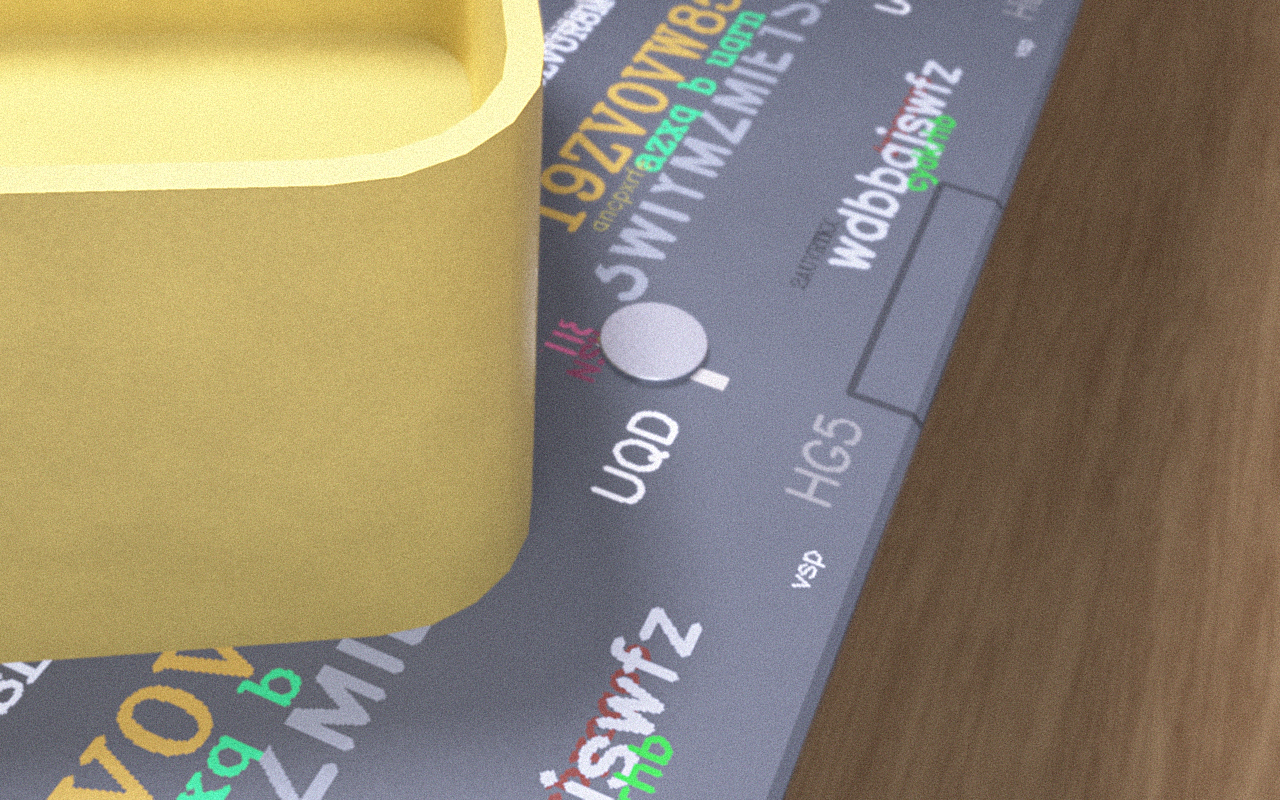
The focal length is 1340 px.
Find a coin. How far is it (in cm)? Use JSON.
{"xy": [653, 344], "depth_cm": 24.1}
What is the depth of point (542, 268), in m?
0.255
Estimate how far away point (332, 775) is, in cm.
18.3
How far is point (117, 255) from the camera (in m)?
0.139
